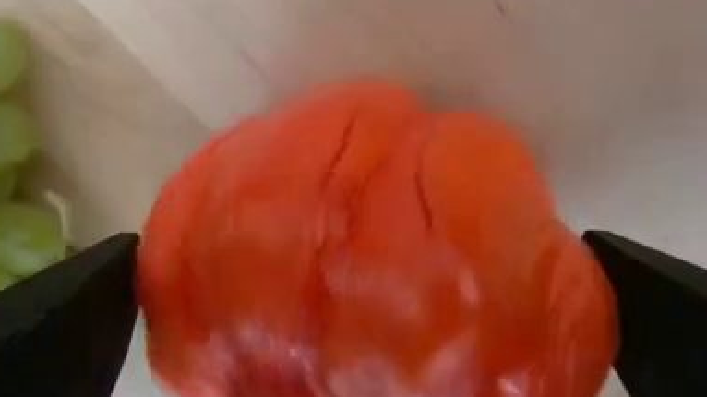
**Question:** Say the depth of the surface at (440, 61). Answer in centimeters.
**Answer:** 10.9 centimeters

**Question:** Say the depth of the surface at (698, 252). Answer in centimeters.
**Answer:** 11.8 centimeters

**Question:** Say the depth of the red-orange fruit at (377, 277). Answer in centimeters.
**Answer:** 7.8 centimeters

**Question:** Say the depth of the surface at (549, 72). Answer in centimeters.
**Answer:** 10.5 centimeters

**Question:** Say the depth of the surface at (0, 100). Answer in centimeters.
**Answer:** 12.6 centimeters

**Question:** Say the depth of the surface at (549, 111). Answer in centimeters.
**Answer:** 10.9 centimeters

